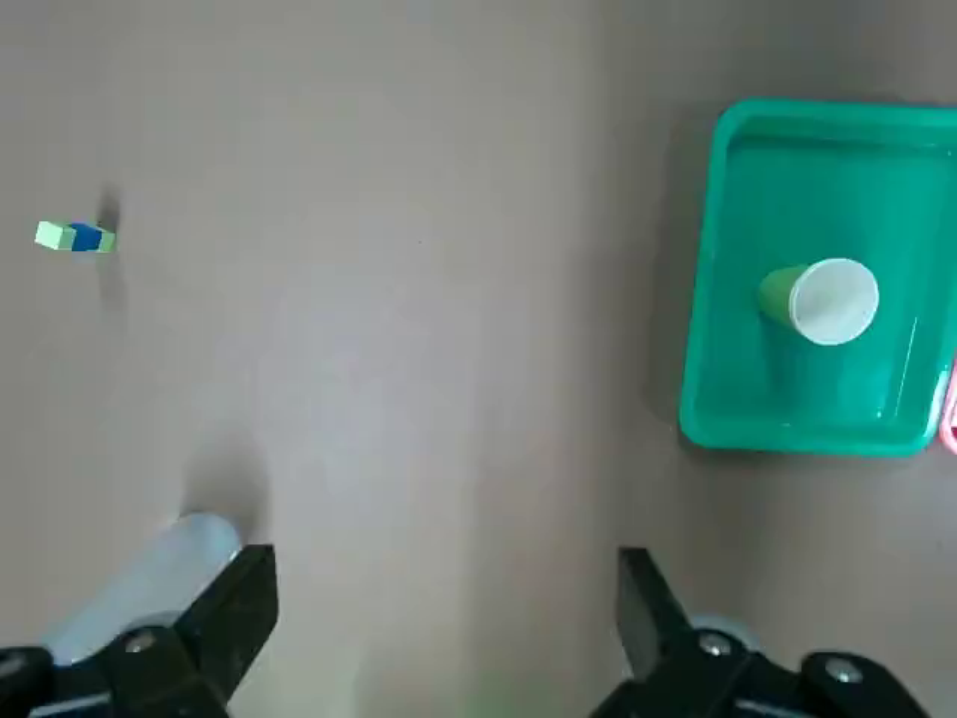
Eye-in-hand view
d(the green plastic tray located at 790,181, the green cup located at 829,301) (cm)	14.3
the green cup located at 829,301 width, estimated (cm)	7.0
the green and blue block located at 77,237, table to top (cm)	7.8
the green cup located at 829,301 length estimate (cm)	10.2
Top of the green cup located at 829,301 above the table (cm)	10.0
